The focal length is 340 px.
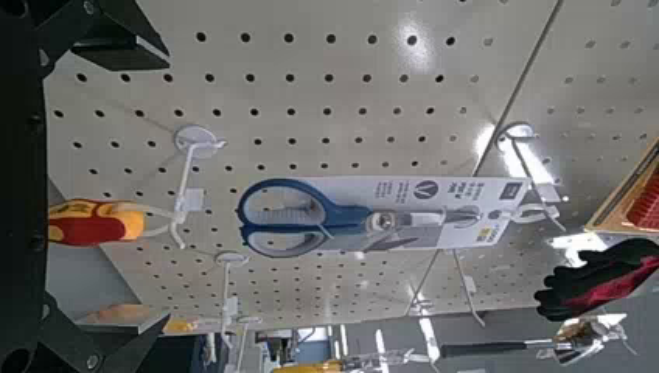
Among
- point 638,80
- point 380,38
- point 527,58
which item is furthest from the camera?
point 638,80

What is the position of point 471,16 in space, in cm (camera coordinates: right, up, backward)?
(9.6, 12.0, -23.0)

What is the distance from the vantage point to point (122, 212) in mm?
213

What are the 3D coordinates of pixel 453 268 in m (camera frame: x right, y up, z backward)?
(0.173, -0.111, -0.481)

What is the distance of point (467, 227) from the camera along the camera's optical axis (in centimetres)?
25.9

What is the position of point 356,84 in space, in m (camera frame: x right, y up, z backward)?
(0.019, 0.081, -0.258)

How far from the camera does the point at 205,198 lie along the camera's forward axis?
0.328m

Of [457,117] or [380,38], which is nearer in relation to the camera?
[380,38]

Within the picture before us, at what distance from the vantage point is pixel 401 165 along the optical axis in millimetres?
323

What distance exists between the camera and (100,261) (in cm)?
43.1

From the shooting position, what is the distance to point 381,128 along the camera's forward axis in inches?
11.40

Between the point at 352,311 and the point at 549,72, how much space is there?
1.417 feet

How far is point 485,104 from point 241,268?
1.072 ft

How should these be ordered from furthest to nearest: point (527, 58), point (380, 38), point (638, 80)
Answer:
point (638, 80), point (527, 58), point (380, 38)

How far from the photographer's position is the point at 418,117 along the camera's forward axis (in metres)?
0.286

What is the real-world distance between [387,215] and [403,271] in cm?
25.8

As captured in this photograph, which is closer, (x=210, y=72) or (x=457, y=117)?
(x=210, y=72)

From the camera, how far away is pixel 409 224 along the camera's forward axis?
246 millimetres

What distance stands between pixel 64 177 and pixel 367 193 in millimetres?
267

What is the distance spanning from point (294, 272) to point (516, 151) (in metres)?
0.295

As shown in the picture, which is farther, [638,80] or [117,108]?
[638,80]

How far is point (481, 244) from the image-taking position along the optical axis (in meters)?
0.275

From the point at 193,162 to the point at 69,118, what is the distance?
0.093m
